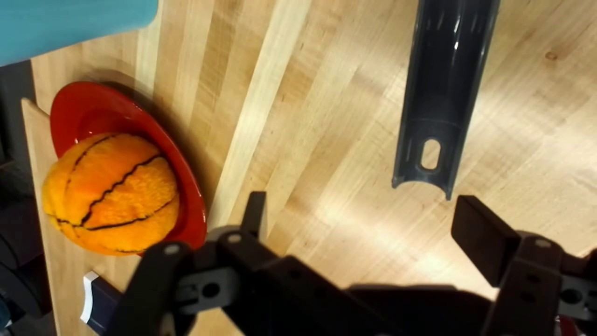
[request] Let me know the depth of point [320, 210].
(A) 8.5 in
(B) 13.1 in
[reply] (B)
[request] Kindly provide the distance between the orange plush toy at pixel [112, 201] and the wooden table at pixel [303, 117].
(A) 3.7 in
(B) 0.8 in
(C) 8.0 in
(D) 1.7 in
[reply] (C)
[request] Where along the depth axis is point [340, 17], counting from the camera?
(A) 3.4 in
(B) 9.6 in
(C) 5.7 in
(D) 2.0 in
[reply] (B)
[request] Which sits further from the lens, point [126, 188] or the wooden table at pixel [303, 117]?
(A) point [126, 188]
(B) the wooden table at pixel [303, 117]
[reply] (A)
[request] How far off is point [339, 259] from whoever took this picture?
(A) 13.9 in
(B) 23.9 in
(C) 41.0 in
(D) 8.1 in
[reply] (A)
[request] Could you check if the orange plush toy at pixel [112, 201] is closer to the camera than 8.1 in?
(A) No
(B) Yes
[reply] (A)
[request] Need depth of point [336, 210] from the camera.
(A) 6.4 in
(B) 12.7 in
[reply] (B)
[request] What's the distance from my viewpoint to point [242, 65]?
(A) 11.8 in
(B) 5.5 in
(C) 25.3 in
[reply] (A)
